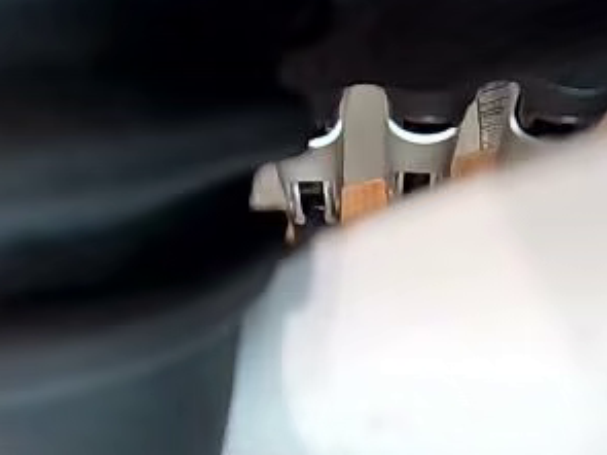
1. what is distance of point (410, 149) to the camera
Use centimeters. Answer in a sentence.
From the lens, point (410, 149) is about 12.5 cm away.
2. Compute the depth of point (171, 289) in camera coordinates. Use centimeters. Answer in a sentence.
Point (171, 289) is at a depth of 5.9 cm.
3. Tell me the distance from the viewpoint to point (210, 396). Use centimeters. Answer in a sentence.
The estimated depth of point (210, 396) from the camera is 6.9 cm.
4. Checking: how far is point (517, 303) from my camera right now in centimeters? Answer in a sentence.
Point (517, 303) has a depth from the camera of 6.1 cm.
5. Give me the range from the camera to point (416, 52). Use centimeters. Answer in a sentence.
As far as I can tell, point (416, 52) is 6.8 cm from the camera.
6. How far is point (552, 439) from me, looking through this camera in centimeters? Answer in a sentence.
Point (552, 439) is at a depth of 6.3 cm.
